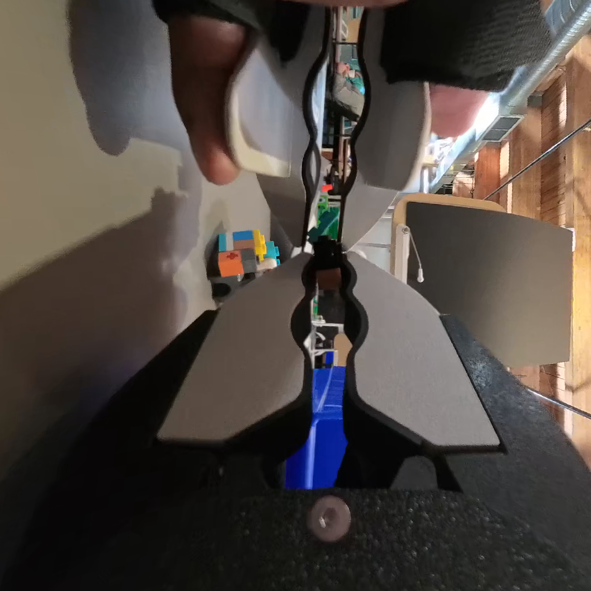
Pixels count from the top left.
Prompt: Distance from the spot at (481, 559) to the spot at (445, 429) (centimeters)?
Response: 2.2 centimetres

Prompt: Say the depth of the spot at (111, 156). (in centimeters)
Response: 9.4 centimetres

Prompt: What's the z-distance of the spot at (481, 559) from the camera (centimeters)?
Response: 4.6 centimetres

